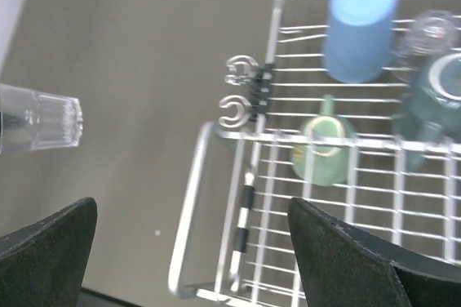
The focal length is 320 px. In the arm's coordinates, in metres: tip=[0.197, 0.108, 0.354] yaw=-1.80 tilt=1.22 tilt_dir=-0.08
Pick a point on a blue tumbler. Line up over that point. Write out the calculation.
Blue tumbler: at (364, 2)
Spot straight below the gripper: (285, 245)
Error right in the picture ≈ 0.120 m
Error up in the picture ≈ 0.226 m
Picture right, in the arm's axes = (cos(yaw), sin(yaw)) = (cos(-1.80), sin(-1.80)) = (-0.227, -0.974)
Picture up, in the arm's axes = (-sin(yaw), cos(yaw)) = (0.974, -0.227)
Move = error right · picture right + error up · picture up = 0.120 · (-0.227, -0.974) + 0.226 · (0.974, -0.227) = (0.193, -0.168) m
Goal = tip + move = (0.197, 0.108) + (0.193, -0.168) = (0.390, -0.060) m
Distance to move = √(0.193² + (-0.168)²) = 0.256 m
Lined up before moving (within 0.02 m)? 0.256 ≥ 0.02, so no
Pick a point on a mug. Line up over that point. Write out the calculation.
Mug: at (329, 159)
Spot straight below the gripper: (285, 245)
Error right in the picture ≈ 0.069 m
Error up in the picture ≈ 0.090 m
Picture right, in the arm's axes = (cos(yaw), sin(yaw)) = (cos(-1.80), sin(-1.80)) = (-0.227, -0.974)
Picture up, in the arm's axes = (-sin(yaw), cos(yaw)) = (0.974, -0.227)
Move = error right · picture right + error up · picture up = 0.069 · (-0.227, -0.974) + 0.090 · (0.974, -0.227) = (0.072, -0.088) m
Goal = tip + move = (0.197, 0.108) + (0.072, -0.088) = (0.269, 0.020) m
Distance to move = √(0.072² + (-0.088)²) = 0.114 m
Lined up before moving (within 0.02 m)? 0.114 ≥ 0.02, so no
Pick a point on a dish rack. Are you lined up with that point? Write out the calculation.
Dish rack: at (410, 210)
Spot straight below the gripper: (285, 245)
Error right in the picture ≈ 0.162 m
Error up in the picture ≈ 0.040 m
Picture right, in the arm's axes = (cos(yaw), sin(yaw)) = (cos(-1.80), sin(-1.80)) = (-0.227, -0.974)
Picture up, in the arm's axes = (-sin(yaw), cos(yaw)) = (0.974, -0.227)
Move = error right · picture right + error up · picture up = 0.162 · (-0.227, -0.974) + 0.040 · (0.974, -0.227) = (0.002, -0.167) m
Goal = tip + move = (0.197, 0.108) + (0.002, -0.167) = (0.199, -0.059) m
Distance to move = √(0.002² + (-0.167)²) = 0.167 m
Lined up (within 0.02 m)? 0.167 ≥ 0.02, so no
